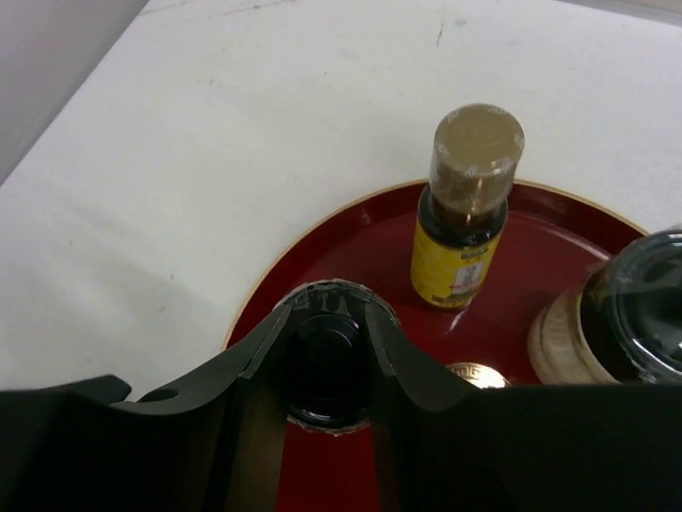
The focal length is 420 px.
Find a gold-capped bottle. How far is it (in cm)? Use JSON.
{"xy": [480, 138], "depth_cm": 13.3}
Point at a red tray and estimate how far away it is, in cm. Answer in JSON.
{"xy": [557, 234], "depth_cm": 27.2}
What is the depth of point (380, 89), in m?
0.337
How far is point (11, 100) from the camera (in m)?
0.404
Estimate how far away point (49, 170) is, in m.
0.363
